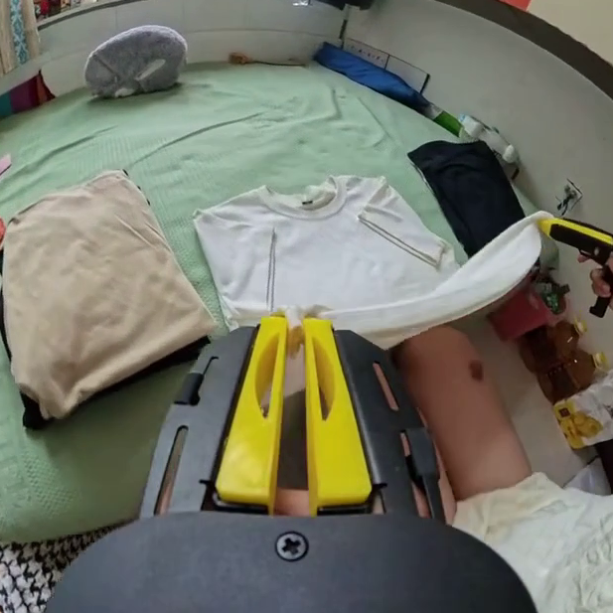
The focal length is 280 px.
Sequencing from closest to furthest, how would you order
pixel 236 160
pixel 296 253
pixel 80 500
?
pixel 80 500, pixel 296 253, pixel 236 160

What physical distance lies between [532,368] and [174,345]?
164.1 centimetres

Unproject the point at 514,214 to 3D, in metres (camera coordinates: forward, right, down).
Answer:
(0.673, 0.613, -0.286)

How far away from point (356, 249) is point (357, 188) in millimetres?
201

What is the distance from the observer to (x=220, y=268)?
457mm

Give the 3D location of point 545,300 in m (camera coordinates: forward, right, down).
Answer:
(0.991, 1.083, -0.053)

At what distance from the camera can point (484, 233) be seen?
24.60 inches

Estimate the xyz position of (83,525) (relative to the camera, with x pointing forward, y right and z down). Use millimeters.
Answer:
(246, -333, 316)

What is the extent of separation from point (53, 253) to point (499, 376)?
5.205 feet

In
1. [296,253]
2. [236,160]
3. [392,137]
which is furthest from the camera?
[392,137]

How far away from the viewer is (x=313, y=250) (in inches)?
20.81

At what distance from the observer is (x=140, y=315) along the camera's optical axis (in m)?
0.33

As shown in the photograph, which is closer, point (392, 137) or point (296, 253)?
point (296, 253)

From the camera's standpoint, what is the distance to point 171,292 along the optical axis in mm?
367

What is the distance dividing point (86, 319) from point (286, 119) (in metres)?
0.87

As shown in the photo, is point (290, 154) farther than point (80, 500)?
Yes

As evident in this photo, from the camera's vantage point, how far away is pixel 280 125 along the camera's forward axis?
2.567 feet

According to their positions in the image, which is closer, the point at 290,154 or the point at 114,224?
the point at 114,224

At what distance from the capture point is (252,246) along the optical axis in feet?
1.65

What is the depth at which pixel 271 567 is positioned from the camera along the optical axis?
0.04m

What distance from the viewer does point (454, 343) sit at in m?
0.41

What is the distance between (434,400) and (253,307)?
31.5 cm

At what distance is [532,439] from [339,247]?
4.429 ft
